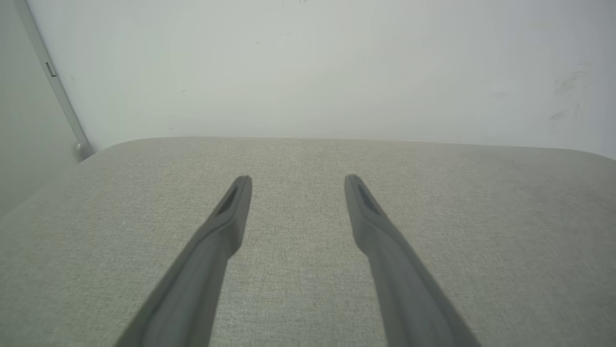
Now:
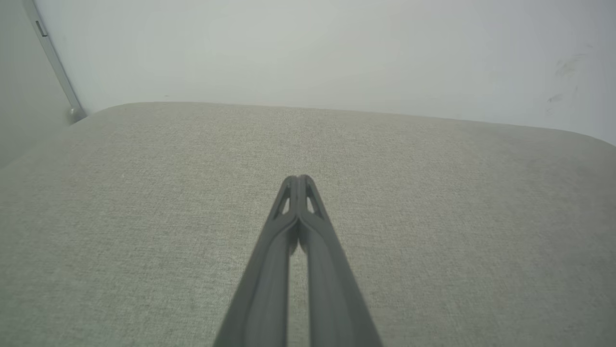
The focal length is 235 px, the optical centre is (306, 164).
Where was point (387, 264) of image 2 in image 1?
hidden
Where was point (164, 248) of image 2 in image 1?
hidden
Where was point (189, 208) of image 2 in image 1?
hidden
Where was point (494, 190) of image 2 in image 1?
[500, 224]
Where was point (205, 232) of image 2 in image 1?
hidden
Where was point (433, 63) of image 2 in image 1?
[431, 89]
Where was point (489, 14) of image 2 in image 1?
[482, 40]
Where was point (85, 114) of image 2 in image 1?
[93, 151]
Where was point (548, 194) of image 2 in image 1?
[557, 226]
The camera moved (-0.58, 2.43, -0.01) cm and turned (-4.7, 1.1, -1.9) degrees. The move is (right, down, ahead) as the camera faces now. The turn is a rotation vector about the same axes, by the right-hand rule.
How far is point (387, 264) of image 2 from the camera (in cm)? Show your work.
In image 1: hidden, so can't triangulate
Estimated depth ≈ 19.6 cm
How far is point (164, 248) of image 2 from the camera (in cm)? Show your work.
In image 1: hidden, so can't triangulate
Estimated depth ≈ 19.3 cm
